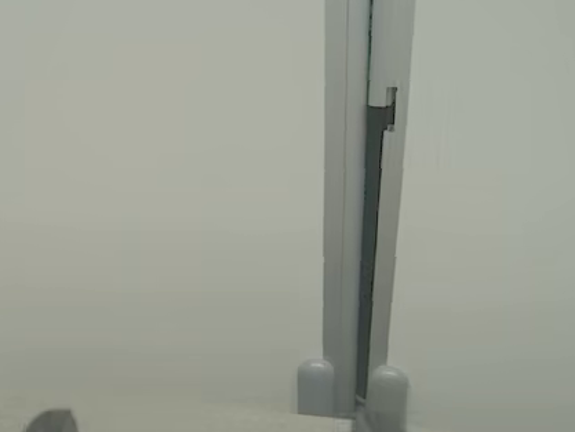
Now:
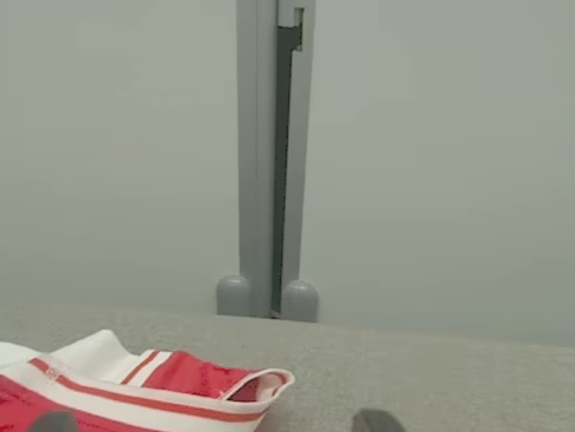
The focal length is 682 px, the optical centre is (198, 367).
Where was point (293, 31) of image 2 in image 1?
[384, 110]
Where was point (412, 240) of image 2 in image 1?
[514, 326]
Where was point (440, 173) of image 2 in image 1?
[546, 255]
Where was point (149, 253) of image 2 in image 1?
[227, 336]
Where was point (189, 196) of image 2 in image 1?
[270, 279]
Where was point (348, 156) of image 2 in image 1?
[442, 238]
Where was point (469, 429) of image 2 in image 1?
out of view
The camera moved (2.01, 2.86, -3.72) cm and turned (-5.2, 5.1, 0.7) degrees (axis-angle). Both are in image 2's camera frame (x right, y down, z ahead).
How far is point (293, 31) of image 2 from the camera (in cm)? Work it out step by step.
Same point in image 1: (384, 110)
Lens distortion: small
Corrected for the turn = (384, 110) rotated by (5.2, -5.1, -0.7) degrees = (323, 41)
Disparity in x = 323 - 293 = 30 px
Pixels from centre = 323 - 198 = 125 px
Depth = (focal length · move right - pixels from centre · move ahead) / disparity = (682 · 2.01 - 125 · (-3.72)) / 30 = (1370.82 - (-465)) / 30 = 1835.82 / 30 = 61.2 cm
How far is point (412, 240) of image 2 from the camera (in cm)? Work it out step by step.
Same point in image 1: (514, 326)
Lens distortion: small
Corrected for the turn = (514, 326) rotated by (5.2, -5.1, -0.7) degrees = (445, 263)
Disparity in x = 445 - 412 = 33 px
Pixels from centre = 445 - 198 = 247 px
Depth = (focal length · move right - pixels from centre · move ahead) / disparity = (682 · 2.01 - 247 · (-3.72)) / 33 = (1370.82 - (-918.84)) / 33 = 2289.66 / 33 = 69.4 cm
